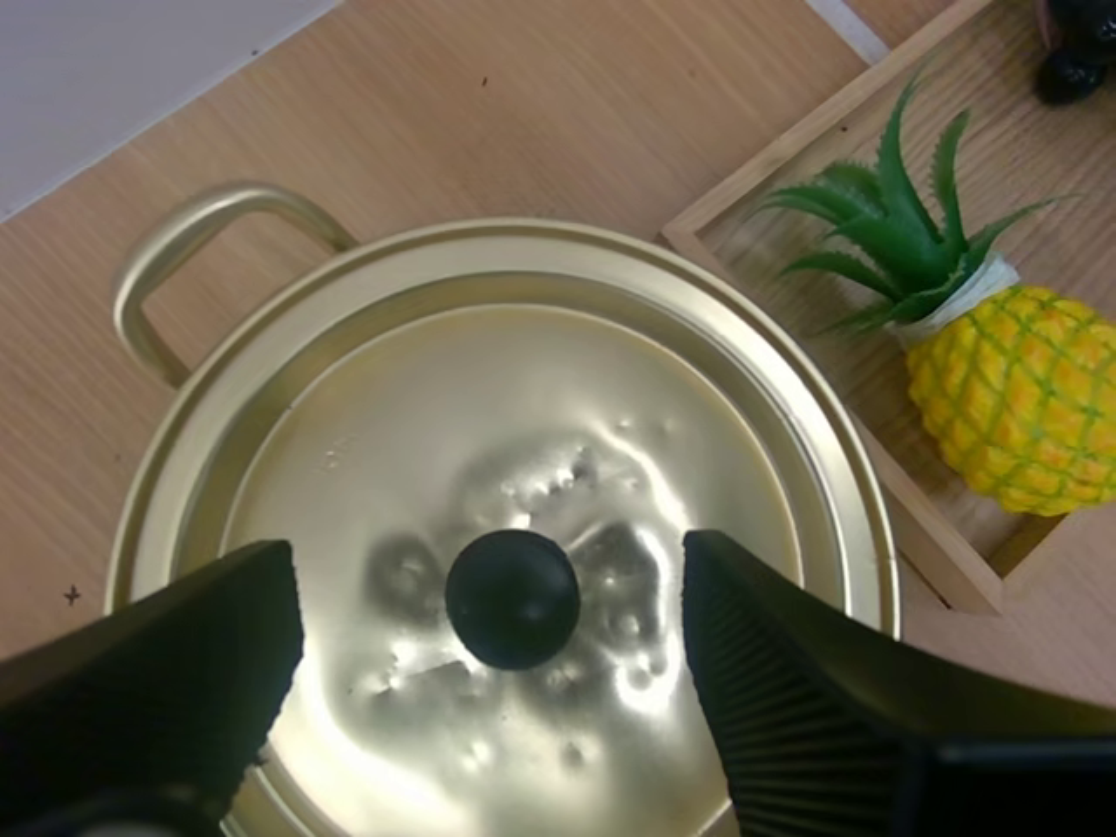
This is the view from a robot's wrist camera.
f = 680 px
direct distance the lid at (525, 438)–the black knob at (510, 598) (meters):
0.043
